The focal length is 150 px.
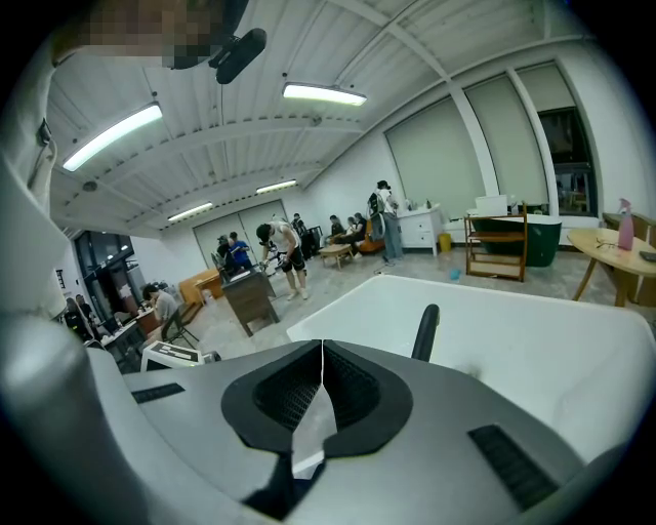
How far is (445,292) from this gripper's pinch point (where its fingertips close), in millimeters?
829

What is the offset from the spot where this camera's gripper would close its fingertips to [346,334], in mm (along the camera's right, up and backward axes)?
(122, -369, -756)

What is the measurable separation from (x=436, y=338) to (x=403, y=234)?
225.8cm

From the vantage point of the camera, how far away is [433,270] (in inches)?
74.67

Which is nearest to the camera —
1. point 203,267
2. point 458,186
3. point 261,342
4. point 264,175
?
point 261,342

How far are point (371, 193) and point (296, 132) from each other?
2090mm

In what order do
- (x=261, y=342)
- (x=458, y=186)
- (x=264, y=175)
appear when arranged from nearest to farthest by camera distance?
(x=261, y=342)
(x=458, y=186)
(x=264, y=175)

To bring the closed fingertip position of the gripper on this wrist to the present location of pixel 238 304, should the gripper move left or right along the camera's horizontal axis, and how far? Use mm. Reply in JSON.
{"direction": "left", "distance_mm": 1073}

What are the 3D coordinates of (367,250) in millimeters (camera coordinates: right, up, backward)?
(876, 278, -3330)

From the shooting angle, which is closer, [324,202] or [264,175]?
[264,175]

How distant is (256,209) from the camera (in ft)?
14.674

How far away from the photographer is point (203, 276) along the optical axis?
3931 millimetres

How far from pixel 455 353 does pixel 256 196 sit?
217.45 inches

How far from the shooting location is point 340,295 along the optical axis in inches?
84.25

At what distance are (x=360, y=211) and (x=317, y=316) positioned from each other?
3655 mm

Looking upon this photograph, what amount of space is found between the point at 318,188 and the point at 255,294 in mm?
4314

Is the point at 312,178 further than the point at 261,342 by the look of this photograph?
Yes

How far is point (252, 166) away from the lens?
2.909 meters

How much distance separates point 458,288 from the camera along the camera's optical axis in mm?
607

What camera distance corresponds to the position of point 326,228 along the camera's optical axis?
5.283 metres

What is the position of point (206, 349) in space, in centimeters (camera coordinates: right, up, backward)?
(-174.1, -123.6, -172.5)

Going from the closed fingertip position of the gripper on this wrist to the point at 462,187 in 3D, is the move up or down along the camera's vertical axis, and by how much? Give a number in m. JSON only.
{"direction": "up", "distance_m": 1.306}

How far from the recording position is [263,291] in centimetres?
185.9

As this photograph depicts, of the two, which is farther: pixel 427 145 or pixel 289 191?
pixel 289 191

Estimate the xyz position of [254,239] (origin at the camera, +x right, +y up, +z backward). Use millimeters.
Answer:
(-2292, 755, -4589)

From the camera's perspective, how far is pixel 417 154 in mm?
2271

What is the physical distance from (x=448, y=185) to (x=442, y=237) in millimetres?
936
